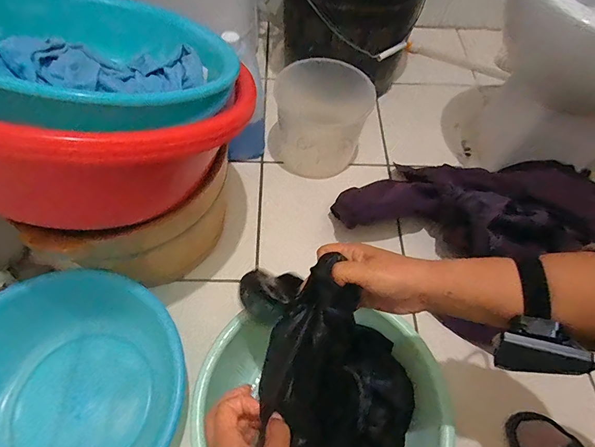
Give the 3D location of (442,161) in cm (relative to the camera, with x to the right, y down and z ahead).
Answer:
(47.5, -20.3, 124.6)

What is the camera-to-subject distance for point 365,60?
903mm

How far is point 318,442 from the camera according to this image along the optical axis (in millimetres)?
527

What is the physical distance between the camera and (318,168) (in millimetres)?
881

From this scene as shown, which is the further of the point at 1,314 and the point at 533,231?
the point at 533,231

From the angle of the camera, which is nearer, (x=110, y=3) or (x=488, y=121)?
(x=110, y=3)

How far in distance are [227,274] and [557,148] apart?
863 mm

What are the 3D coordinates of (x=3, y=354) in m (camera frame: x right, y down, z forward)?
(-0.469, 0.208, 0.594)

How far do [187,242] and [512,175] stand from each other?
2.314 ft

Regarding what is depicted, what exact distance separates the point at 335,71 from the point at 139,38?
0.415 m

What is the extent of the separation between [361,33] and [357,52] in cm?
4.2

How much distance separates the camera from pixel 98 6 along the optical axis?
1.895 feet

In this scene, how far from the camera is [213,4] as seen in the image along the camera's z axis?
3.444 feet

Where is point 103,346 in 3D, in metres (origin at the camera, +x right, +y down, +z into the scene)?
(-0.341, 0.217, 0.659)

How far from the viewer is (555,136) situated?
915mm

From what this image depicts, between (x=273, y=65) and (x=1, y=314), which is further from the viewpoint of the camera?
(x=273, y=65)

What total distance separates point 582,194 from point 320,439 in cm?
66.4

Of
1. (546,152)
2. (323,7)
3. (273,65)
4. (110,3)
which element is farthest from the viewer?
(273,65)

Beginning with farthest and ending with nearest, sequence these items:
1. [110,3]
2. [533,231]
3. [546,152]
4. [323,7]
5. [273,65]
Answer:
[273,65], [546,152], [323,7], [533,231], [110,3]

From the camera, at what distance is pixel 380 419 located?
55.2cm

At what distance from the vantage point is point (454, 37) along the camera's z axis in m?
1.268

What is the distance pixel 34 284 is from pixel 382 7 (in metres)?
0.856

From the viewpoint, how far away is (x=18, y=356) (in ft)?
1.988
